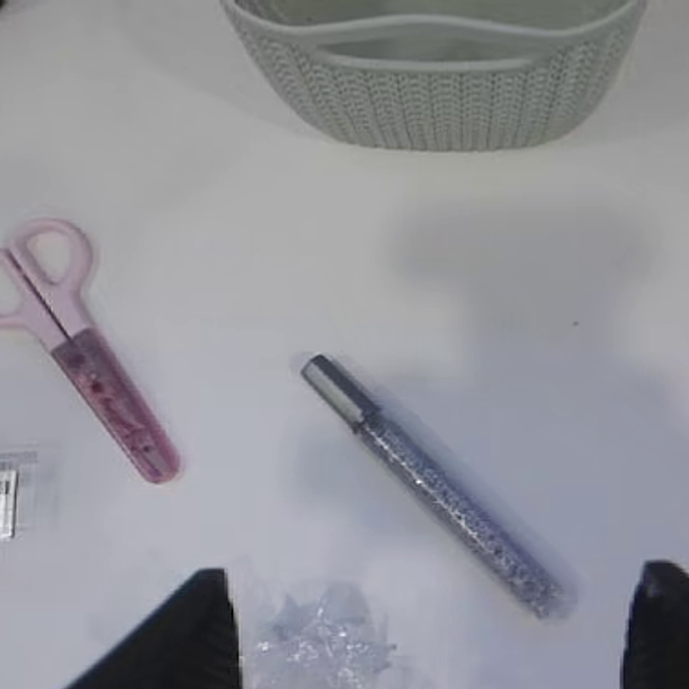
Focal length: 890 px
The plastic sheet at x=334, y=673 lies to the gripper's left.
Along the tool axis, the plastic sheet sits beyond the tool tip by 0.15 meters.
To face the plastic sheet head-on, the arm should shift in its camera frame down.
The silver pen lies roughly 0.20 meters from the fingertips.
